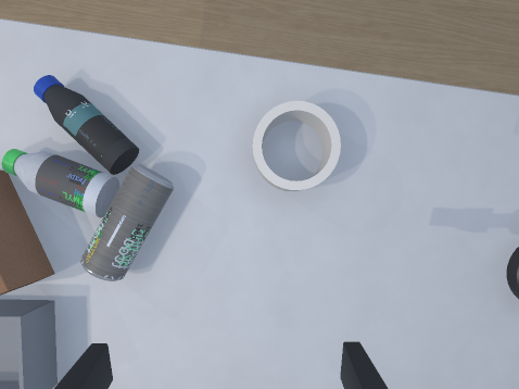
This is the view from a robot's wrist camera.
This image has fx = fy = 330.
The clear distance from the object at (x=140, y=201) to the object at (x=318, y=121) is 10.0cm.
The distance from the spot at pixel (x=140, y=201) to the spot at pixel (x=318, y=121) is 21.6cm.
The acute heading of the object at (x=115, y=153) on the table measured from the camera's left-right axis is 44 deg.
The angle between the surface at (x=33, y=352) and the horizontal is 90 deg.
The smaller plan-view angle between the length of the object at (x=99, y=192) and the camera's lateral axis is 21 deg.
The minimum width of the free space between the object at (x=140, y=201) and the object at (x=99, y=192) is 0.4cm.
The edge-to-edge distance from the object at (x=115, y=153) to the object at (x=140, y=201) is 1.2cm.
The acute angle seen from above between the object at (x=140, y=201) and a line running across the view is 59 deg.
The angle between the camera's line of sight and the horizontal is 89 deg.
